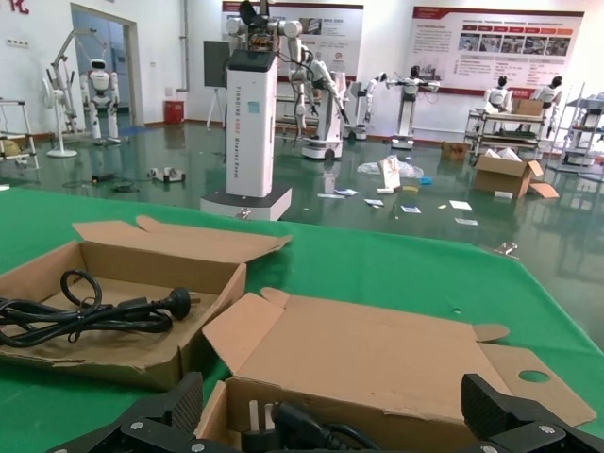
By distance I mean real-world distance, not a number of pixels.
If I drew a straight line from point (185,74) to point (211,184), how long would it be? A rough figure will do. Tell me briefly.
Answer: The distance is about 4.2 m.
camera to point (251,112) distance pls
A rough figure will do. Tell me briefly.
Answer: The camera is 2.5 m from point (251,112).
Which has the lower depth value, point (211,184) or point (427,102)? Tell me briefly.
Answer: I'd say point (211,184).
Depth-wise, which is further back, point (354,140) or point (521,222)? Tell me briefly.
Answer: Point (354,140), by depth.
Give the depth of point (290,120) relative to the camera. A rough figure will do. Tell me briefly.
Answer: About 6.5 m from the camera.
What depth would a depth sensor at the camera report for point (185,74)? A rough figure will do. Tell me briefly.
Answer: It's 7.2 m away.
